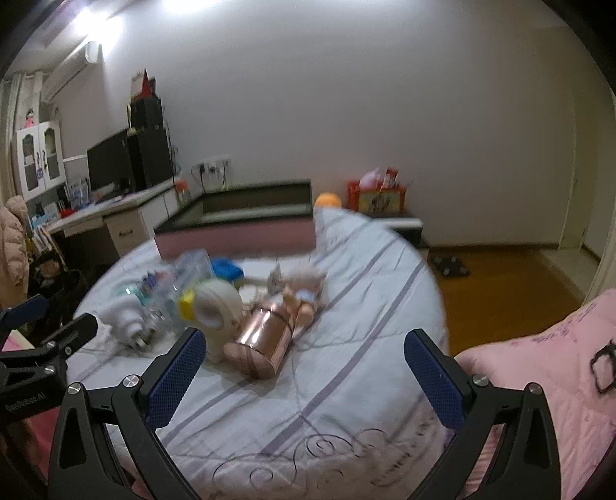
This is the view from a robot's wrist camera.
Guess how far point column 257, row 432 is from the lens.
Around 13.3 cm.
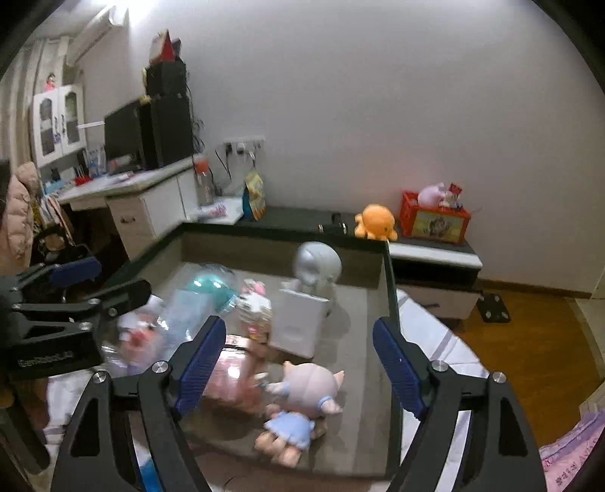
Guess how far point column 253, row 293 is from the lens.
Around 20.0 cm.
